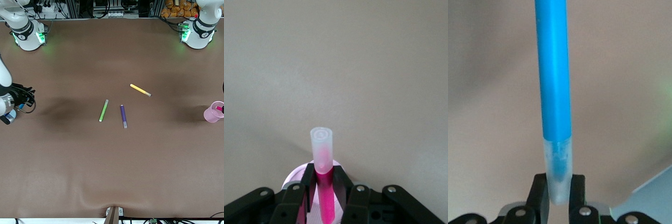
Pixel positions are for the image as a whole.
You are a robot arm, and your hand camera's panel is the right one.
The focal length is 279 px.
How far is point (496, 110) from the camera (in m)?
0.393
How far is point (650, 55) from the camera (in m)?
0.421
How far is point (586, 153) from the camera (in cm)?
55.3
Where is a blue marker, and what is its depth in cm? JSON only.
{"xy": [552, 51], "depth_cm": 12.8}
